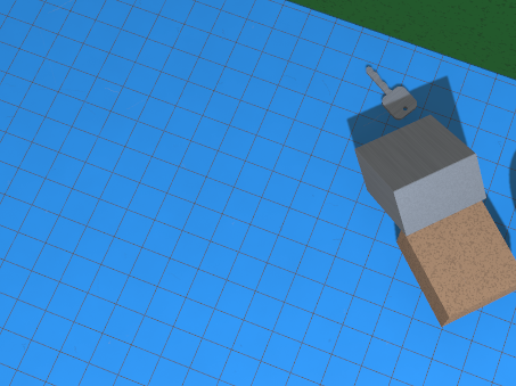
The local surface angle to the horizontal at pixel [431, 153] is 41°.
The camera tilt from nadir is 18°.
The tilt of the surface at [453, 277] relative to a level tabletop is 0°.
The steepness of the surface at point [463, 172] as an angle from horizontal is 49°.
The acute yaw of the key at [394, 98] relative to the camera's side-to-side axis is 52°.
